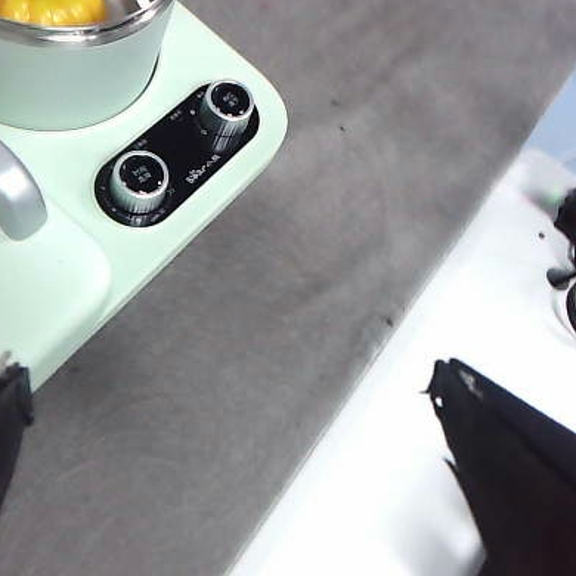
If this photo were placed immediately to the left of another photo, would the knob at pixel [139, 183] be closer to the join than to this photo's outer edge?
No
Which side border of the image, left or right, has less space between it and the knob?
Left
